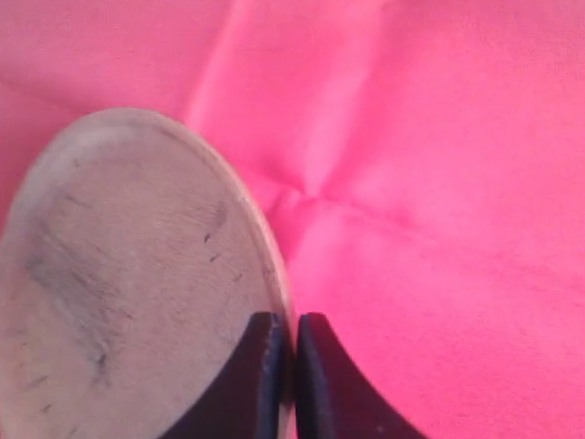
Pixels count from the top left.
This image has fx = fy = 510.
(1) I'd like the distance from the camera to the point at (194, 127).
Solution: Around 19.7cm
(2) how far past the point at (262, 186) is the point at (16, 25), depth-wise
Solution: Around 3.4cm
(3) What's the camera's distance to the point at (402, 78)?
Solution: Around 17.9cm
(4) What's the depth to the point at (5, 47)?
Solution: Around 22.3cm
